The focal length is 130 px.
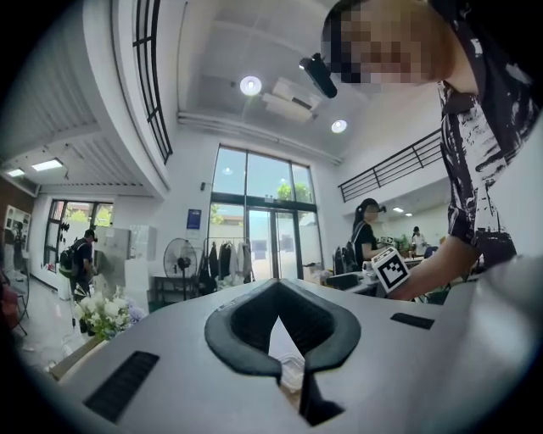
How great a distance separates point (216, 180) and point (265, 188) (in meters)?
1.585

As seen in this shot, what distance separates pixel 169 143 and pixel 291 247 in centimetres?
467.9

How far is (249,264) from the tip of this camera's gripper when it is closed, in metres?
2.932

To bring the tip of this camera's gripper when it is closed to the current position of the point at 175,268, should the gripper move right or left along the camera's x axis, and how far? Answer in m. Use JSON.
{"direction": "left", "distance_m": 2.084}

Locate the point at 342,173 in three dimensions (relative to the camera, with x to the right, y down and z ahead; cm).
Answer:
(318.6, -199.2, 542.4)

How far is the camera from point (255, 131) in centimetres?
384.1

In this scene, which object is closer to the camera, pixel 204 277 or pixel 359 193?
pixel 204 277

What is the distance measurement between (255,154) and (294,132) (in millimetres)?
2031

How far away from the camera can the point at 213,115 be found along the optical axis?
3.600 m

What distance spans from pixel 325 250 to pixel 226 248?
336.0 cm

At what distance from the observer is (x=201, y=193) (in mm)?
3038

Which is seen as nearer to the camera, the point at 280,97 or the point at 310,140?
the point at 280,97

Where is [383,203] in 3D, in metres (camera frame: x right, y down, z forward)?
(4.100, -0.451, 3.928)

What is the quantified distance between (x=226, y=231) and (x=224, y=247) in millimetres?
712

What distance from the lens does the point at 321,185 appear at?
16.620 feet

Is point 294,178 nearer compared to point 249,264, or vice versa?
point 249,264

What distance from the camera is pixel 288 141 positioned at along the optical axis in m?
4.360

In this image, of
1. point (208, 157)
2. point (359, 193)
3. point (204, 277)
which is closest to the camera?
point (204, 277)

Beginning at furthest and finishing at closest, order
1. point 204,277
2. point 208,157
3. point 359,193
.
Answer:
point 359,193, point 208,157, point 204,277

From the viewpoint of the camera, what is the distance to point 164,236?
2.394 m

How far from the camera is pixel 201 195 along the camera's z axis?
3028mm

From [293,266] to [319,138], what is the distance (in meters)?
5.611

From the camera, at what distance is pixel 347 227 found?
5090 millimetres

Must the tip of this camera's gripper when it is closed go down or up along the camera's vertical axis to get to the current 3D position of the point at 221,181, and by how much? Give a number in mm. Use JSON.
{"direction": "up", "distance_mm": 1071}

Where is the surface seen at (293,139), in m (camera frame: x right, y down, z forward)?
(0.710, -2.846, 4.330)

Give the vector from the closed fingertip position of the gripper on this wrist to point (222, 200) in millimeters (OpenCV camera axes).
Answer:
(-1449, -490, 3347)

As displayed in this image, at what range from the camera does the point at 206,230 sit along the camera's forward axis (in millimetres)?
2865
